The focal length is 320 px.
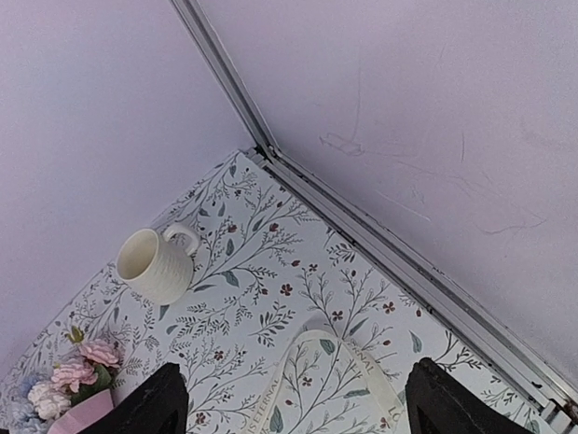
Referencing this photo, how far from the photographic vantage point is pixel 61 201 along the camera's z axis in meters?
0.46

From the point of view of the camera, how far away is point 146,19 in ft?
1.28

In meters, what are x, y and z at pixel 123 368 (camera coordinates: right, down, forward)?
(-0.266, 0.242, 0.423)

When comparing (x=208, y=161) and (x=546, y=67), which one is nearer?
(x=546, y=67)

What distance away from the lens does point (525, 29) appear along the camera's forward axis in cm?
10.4

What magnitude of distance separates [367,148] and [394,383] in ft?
0.85

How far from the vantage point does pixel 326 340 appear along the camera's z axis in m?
0.35

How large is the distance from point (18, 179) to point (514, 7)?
2.057ft

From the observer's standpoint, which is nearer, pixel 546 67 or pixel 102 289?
pixel 546 67

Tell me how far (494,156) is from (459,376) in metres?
0.23

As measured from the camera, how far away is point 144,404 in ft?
0.22

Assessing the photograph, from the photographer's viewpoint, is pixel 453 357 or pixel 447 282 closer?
pixel 453 357

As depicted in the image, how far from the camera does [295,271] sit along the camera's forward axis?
1.379 ft

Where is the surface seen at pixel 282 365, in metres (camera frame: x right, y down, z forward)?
(-0.008, 0.177, 0.352)

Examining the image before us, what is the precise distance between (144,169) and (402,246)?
0.45m

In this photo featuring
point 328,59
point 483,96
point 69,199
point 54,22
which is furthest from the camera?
point 69,199

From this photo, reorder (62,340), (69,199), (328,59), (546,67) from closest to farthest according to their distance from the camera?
(546,67) → (328,59) → (69,199) → (62,340)

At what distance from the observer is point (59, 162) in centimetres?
42.6

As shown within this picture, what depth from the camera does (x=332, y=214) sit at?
1.563ft

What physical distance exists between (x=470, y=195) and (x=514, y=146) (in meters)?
0.08

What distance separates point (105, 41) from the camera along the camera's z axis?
1.225 ft

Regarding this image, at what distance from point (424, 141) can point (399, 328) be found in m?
0.21

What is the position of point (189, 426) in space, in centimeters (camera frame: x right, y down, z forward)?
(-13.0, 27.3, 34.0)
